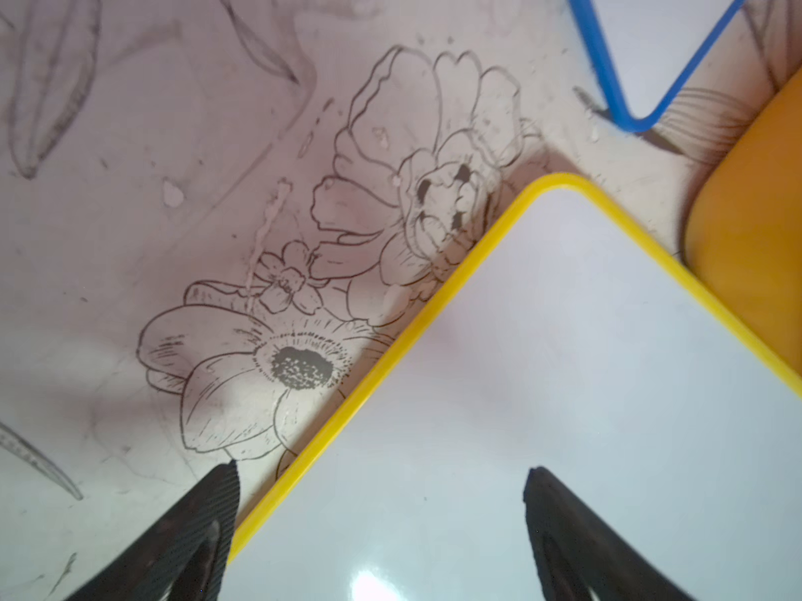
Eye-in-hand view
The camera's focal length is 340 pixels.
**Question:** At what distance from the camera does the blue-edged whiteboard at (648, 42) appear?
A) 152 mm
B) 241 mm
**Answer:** A) 152 mm

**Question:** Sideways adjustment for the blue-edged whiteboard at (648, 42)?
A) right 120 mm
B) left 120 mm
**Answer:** A) right 120 mm

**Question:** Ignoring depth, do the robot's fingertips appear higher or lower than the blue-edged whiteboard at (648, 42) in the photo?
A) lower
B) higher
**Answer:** A) lower

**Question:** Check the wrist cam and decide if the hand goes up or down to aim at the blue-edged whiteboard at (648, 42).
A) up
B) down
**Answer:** A) up

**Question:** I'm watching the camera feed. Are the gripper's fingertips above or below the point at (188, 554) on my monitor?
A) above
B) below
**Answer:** A) above

